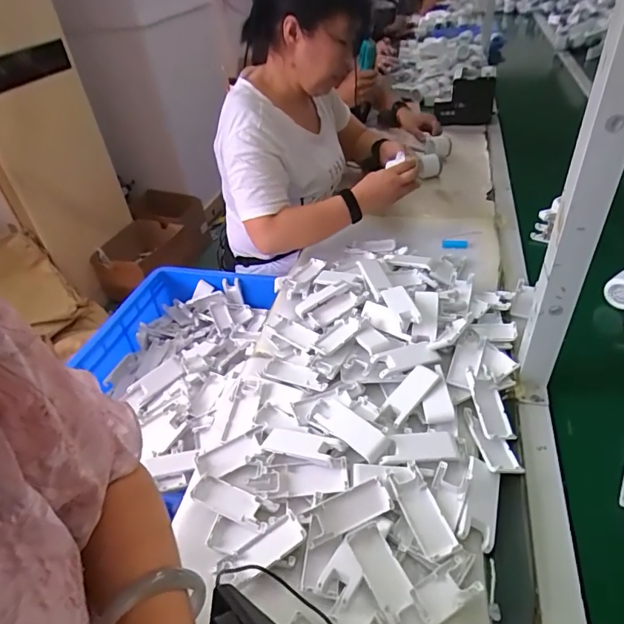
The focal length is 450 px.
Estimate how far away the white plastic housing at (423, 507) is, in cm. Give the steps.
Endpoints: (397, 468), (445, 556)
Actual span: about 11.2 cm
Span in pixels = sqrt((445 - 397)^2 + (556 - 468)^2) = 100 px
Distance = focal length * actual span / span in pixels = 450 * 11.2 / 100 = 50.4 cm
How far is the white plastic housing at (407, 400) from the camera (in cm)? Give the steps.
Endpoints: (438, 373), (392, 426)
Actual span: about 9.6 cm
Span in pixels = sqrt((438 - 392)^2 + (426 - 373)^2) = 70 px
Distance = focal length * actual span / span in pixels = 450 * 9.6 / 70 = 61.7 cm
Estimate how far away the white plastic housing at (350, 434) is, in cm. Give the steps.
Endpoints: (317, 403), (384, 453)
Actual span: about 10.6 cm
Span in pixels = sqrt((384 - 317)^2 + (453 - 403)^2) = 84 px
Distance = focal length * actual span / span in pixels = 450 * 10.6 / 84 = 56.8 cm
